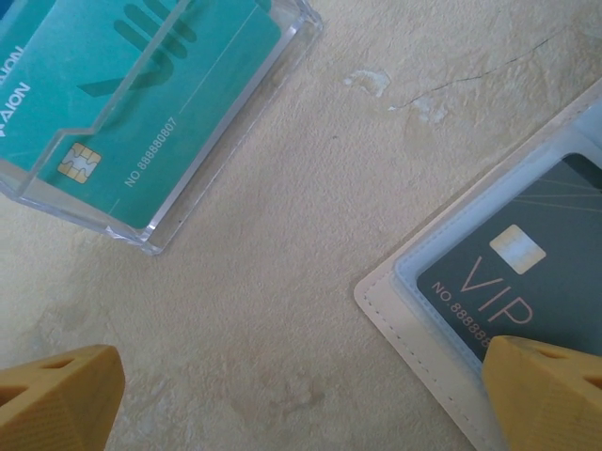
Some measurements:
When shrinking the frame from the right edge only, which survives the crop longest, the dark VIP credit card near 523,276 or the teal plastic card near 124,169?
the teal plastic card

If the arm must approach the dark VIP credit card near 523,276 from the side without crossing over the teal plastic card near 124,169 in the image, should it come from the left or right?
right

